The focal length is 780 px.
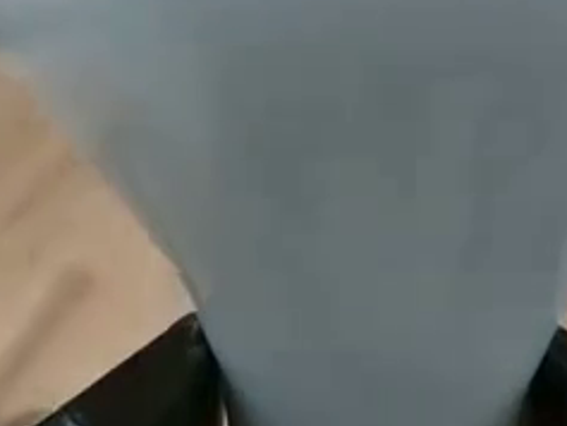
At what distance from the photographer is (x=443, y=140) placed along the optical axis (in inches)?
2.46

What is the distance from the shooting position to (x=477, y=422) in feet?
0.276

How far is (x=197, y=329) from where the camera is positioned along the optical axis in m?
0.096

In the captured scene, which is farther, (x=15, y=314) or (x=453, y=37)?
(x=15, y=314)

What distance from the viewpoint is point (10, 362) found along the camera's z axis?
0.342m

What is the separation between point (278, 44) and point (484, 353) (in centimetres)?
3.9

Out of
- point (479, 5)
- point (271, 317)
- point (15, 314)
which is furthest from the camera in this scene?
point (15, 314)

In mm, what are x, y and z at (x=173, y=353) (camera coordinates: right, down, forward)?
(-13, 16, 89)

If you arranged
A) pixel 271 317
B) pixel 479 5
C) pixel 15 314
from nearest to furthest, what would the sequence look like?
1. pixel 479 5
2. pixel 271 317
3. pixel 15 314

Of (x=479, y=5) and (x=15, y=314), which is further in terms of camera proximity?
(x=15, y=314)

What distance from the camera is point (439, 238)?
69 millimetres

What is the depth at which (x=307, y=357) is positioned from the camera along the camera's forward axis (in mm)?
80

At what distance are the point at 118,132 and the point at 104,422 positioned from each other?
0.087 feet

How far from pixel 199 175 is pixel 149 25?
1.5 centimetres

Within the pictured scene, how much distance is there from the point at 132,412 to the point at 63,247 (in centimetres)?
34.7

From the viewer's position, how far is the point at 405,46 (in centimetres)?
5.8

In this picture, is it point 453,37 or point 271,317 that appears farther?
point 271,317

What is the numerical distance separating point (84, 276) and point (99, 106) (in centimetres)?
33.8

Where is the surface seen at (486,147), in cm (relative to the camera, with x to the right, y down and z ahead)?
(1.6, -0.5, 6.3)

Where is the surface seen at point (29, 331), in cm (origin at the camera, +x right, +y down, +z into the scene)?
(-11.8, 5.5, 35.8)

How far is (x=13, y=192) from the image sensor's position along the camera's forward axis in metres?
0.434

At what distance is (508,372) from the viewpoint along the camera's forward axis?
0.081 m
